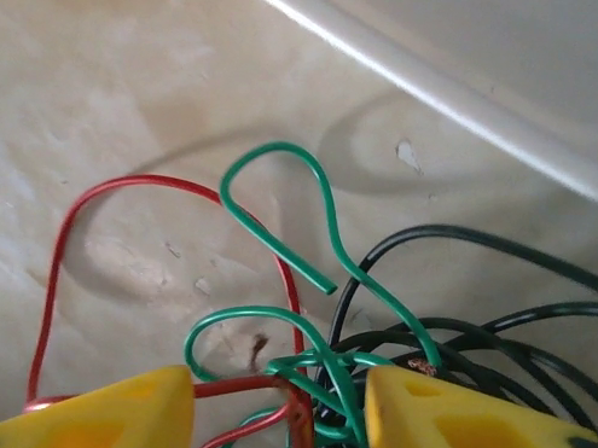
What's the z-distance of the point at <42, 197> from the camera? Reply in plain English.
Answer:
The point at <42, 197> lies at roughly 175 mm from the camera.
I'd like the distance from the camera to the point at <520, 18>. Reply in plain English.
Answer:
The distance from the camera to the point at <520, 18> comes out to 136 mm.
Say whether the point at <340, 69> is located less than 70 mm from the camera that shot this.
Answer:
nope
